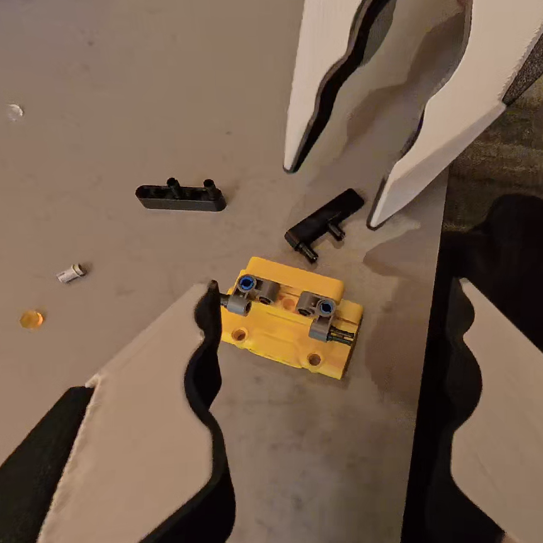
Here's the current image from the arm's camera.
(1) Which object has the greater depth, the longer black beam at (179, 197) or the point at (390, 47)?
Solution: the point at (390, 47)
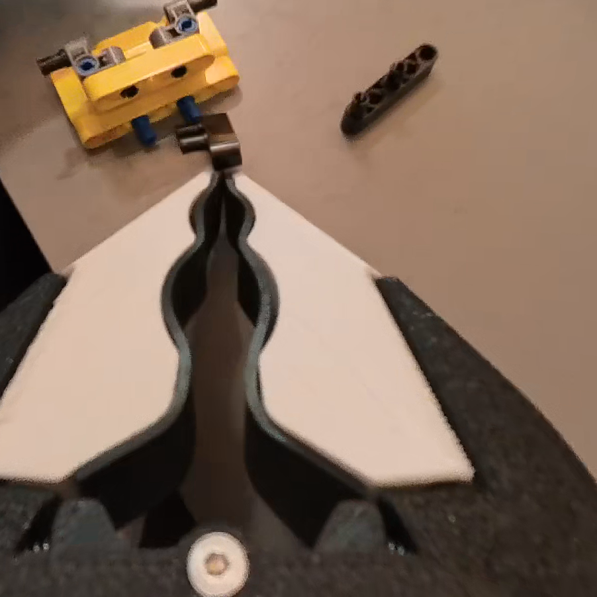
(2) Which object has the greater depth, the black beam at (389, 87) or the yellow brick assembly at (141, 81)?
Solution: the black beam
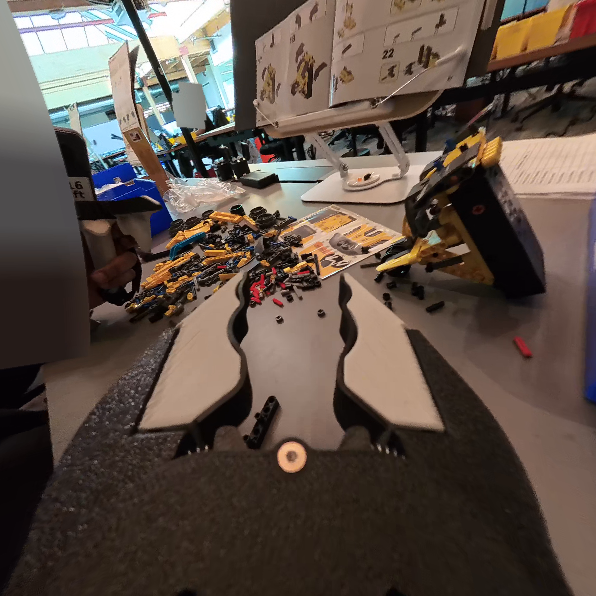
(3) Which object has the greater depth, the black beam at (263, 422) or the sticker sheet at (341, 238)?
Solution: the sticker sheet
